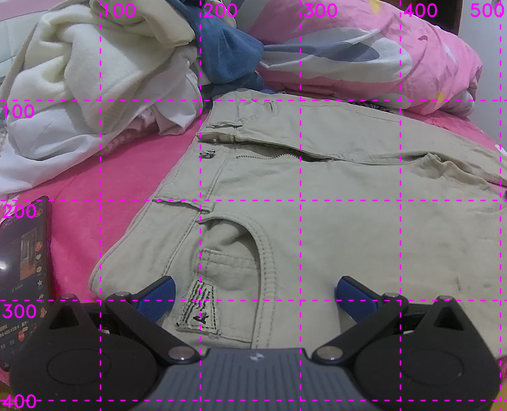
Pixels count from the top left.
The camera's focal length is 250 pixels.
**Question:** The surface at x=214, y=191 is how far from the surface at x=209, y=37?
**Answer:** Around 0.265 meters.

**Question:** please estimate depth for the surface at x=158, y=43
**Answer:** Around 0.267 meters.

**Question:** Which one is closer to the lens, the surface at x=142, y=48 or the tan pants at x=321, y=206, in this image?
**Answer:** The tan pants at x=321, y=206.

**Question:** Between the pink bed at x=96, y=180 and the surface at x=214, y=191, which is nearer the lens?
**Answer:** The surface at x=214, y=191.

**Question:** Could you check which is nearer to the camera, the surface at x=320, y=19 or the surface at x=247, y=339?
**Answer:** The surface at x=247, y=339.

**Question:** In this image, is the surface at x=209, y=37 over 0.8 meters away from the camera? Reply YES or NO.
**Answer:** NO.

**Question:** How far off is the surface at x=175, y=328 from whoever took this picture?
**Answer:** Around 0.120 meters.

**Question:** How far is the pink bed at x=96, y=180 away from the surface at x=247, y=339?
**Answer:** Around 0.228 meters.

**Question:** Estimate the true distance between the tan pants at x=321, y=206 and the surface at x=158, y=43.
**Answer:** Around 0.293 meters.

